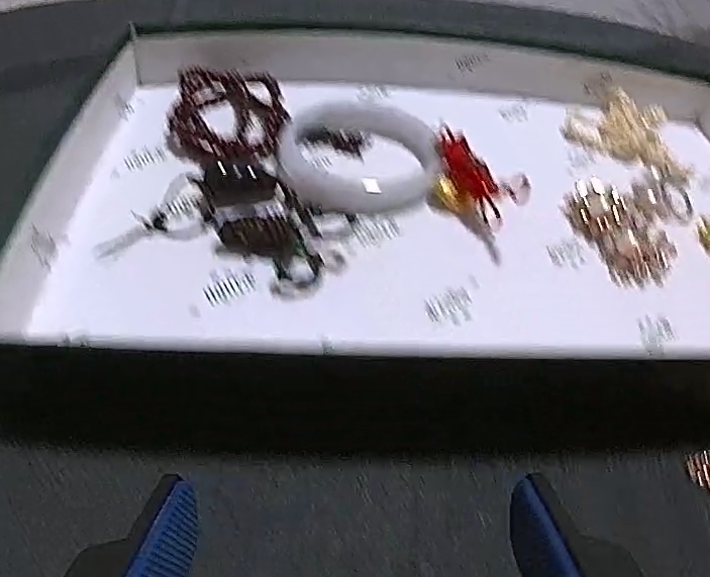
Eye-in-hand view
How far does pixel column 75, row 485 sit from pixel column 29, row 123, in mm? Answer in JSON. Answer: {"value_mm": 212}
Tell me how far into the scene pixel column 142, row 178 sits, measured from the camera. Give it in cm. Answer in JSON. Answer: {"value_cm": 24.7}
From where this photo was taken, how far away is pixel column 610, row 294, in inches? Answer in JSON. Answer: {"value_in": 8.5}
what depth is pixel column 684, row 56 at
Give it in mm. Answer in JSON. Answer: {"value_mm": 455}
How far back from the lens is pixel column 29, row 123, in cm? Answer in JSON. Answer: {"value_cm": 28.3}
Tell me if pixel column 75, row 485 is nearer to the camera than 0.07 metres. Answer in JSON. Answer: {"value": false}
